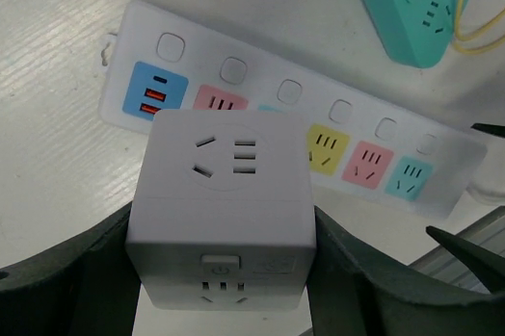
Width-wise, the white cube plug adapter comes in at 2.2 inches.
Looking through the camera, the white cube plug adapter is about 4.4 inches away.
